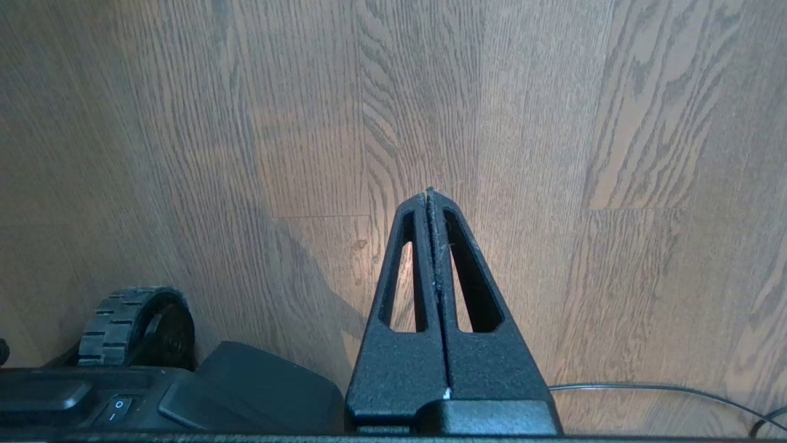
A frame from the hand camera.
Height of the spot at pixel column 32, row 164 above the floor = 0.0 inches
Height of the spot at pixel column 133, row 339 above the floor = 4.3 inches
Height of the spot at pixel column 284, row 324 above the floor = 0.0 inches
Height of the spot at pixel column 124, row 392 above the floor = 7.4 inches
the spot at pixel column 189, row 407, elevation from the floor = 7.9 inches
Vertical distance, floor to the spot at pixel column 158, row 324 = 3.1 inches
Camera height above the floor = 17.2 inches
